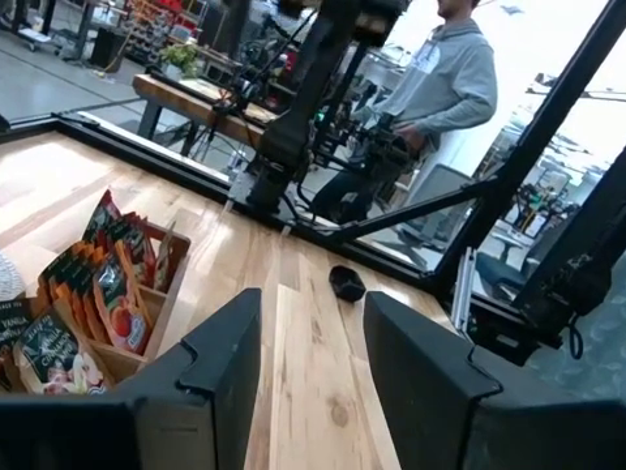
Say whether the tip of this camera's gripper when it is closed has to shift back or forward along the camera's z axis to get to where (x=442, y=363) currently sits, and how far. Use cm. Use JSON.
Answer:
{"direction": "back", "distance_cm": 3.9}

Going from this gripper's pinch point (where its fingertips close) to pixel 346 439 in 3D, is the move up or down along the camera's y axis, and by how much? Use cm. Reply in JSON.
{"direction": "down", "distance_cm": 14.9}

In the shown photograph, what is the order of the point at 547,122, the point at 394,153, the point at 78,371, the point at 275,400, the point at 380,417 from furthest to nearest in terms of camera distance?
the point at 394,153 > the point at 547,122 > the point at 380,417 > the point at 275,400 > the point at 78,371

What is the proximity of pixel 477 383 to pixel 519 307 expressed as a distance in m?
1.008

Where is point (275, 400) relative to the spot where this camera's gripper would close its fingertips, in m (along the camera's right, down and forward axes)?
(-0.034, 0.118, 0.240)

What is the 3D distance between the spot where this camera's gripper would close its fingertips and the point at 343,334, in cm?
40.6

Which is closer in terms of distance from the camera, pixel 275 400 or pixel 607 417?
pixel 607 417

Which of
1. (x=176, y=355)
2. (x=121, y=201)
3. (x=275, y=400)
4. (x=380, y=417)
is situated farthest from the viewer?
(x=121, y=201)

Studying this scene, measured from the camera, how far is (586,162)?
12.180ft

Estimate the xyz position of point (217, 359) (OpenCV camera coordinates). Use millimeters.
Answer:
(-15, 20, 66)

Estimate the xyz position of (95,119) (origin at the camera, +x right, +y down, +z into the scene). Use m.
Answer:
(-0.397, -0.211, 0.744)

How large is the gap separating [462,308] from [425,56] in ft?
6.062

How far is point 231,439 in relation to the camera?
0.225ft

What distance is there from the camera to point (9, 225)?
37.8cm

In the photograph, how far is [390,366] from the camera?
9.0 centimetres

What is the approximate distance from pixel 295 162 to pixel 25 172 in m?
0.388

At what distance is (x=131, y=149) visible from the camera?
68.8cm

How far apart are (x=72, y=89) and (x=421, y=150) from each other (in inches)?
122.19

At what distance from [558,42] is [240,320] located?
173.53 inches

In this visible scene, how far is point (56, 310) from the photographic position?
9.27 inches

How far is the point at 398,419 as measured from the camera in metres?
0.086

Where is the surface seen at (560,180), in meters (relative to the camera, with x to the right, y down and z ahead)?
(2.079, -0.456, 3.703)

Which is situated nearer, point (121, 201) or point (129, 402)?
point (129, 402)

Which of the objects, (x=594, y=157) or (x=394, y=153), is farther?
(x=594, y=157)

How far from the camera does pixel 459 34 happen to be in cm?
211.0

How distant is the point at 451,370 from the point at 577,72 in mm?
792

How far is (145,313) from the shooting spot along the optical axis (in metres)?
0.317
